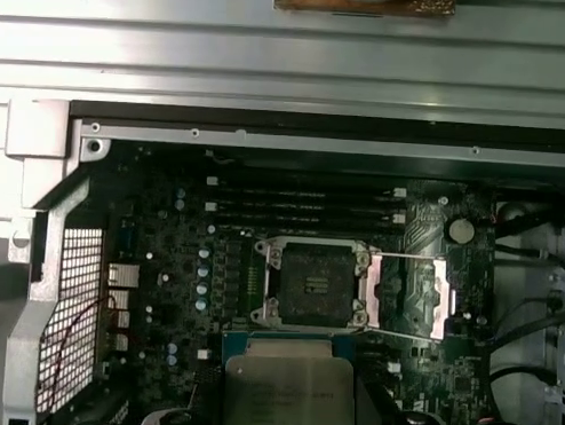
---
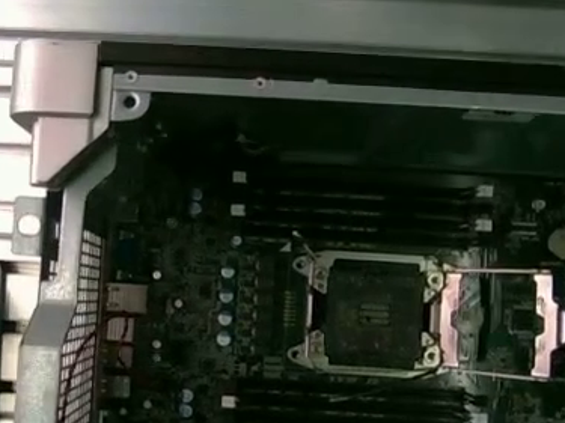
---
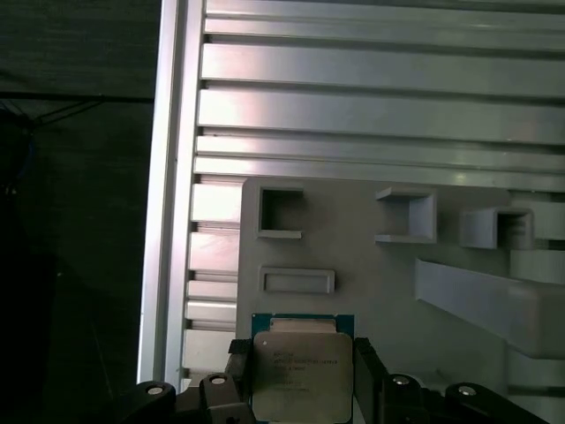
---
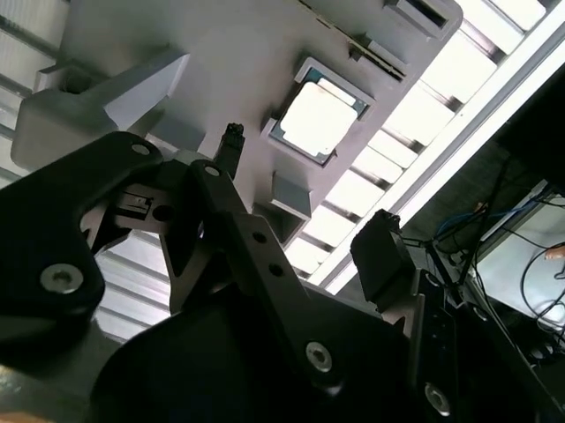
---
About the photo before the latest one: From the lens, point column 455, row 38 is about 294 mm away.
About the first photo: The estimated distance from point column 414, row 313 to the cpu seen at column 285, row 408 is 243 mm.
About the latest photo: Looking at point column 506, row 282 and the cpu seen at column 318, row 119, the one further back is point column 506, row 282.
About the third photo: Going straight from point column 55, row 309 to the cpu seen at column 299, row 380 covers 1263 mm.
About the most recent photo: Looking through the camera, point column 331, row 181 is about 284 mm away.
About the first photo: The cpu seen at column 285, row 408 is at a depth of 149 mm.
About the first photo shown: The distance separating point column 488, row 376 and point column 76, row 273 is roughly 321 mm.
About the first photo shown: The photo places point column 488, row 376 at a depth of 371 mm.
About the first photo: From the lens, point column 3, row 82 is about 389 mm away.
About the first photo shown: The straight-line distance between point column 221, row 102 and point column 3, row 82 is 196 mm.
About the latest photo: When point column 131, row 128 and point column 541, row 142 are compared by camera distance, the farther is point column 541, row 142.
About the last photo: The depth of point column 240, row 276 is 80 mm.
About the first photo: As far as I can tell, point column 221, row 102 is 395 mm from the camera.
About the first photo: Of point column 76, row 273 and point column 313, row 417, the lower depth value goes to point column 313, row 417.
